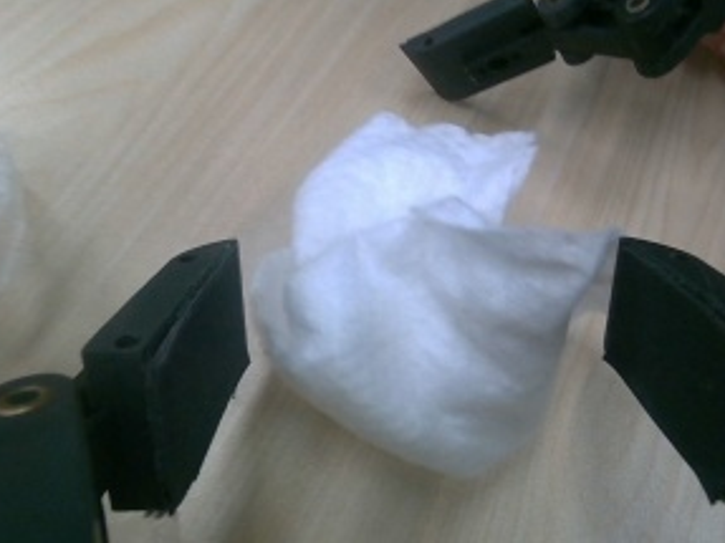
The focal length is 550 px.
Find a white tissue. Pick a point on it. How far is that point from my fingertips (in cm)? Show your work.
Where the fingertips would meet: at (420, 276), depth ≈ 11.4 cm
White tissue: at (415, 299), depth ≈ 9.6 cm
Ahead = object depth - fingertip depth = 9.6 - 11.4 = -1.8 cm
Right of the fingertips ≈ -0.2 cm
Down from the fingertips ≈ 0.3 cm
Straight-line distance = √(ahead² + right² + down²) = √((-1.8)² + (-0.2)² + 0.3²) = 1.8 cm
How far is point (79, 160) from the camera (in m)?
0.156
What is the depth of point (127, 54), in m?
0.177
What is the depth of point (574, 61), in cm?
14.9
